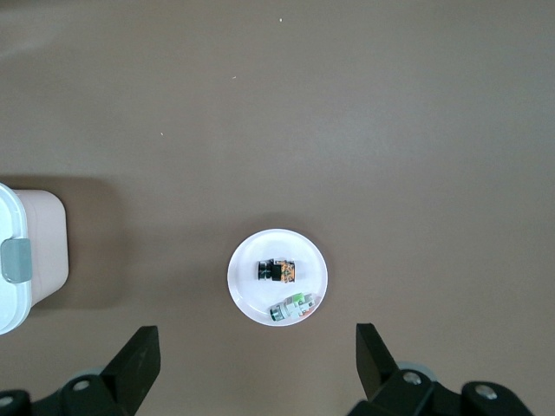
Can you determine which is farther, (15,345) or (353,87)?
(15,345)

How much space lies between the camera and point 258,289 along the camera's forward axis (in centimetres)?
63.5

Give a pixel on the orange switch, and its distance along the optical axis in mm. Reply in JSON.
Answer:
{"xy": [277, 272], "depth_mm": 602}

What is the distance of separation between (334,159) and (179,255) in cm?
34.3

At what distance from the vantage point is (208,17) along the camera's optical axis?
0.59 m

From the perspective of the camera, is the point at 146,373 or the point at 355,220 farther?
the point at 355,220

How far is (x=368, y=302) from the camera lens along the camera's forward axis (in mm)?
634

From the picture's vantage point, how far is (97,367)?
26.31 inches

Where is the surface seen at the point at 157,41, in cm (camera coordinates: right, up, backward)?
(-22.0, 30.4, -60.0)

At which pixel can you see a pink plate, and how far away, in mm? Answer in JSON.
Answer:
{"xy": [247, 295], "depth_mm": 637}

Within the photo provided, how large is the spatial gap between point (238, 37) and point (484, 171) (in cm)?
50.3

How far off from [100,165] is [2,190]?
0.17 meters

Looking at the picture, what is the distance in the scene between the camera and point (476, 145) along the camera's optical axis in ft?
1.96

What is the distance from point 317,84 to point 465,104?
26.4 cm

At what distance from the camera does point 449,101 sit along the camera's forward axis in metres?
0.59

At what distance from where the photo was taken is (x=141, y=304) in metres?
0.65

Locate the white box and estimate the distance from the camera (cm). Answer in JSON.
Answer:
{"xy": [39, 234], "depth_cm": 54.6}

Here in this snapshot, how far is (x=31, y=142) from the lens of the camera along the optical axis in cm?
62.8

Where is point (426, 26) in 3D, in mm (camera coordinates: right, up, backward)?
(256, 319, -580)

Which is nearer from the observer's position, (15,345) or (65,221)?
(65,221)
